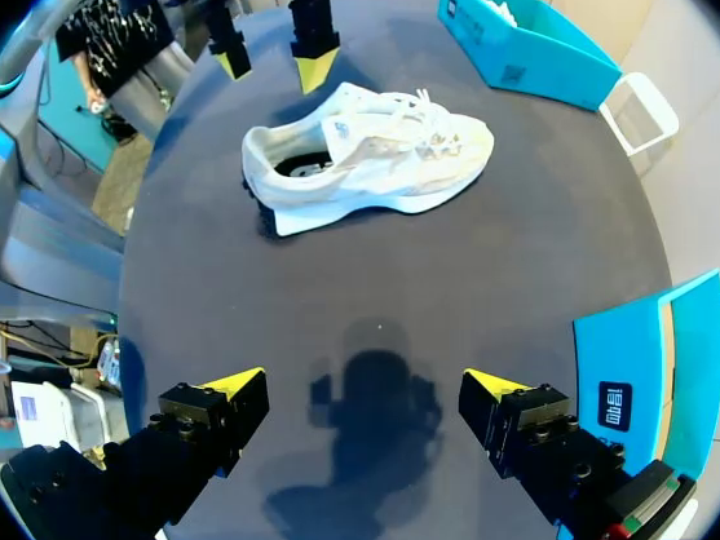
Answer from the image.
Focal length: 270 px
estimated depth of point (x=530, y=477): 1.9 inches
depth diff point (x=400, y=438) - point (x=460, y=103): -4.4 inches
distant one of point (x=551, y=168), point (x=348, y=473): point (x=551, y=168)
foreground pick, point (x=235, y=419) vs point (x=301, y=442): point (x=235, y=419)
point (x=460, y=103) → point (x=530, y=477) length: 18.1 inches
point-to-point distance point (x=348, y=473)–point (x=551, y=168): 19.3 inches
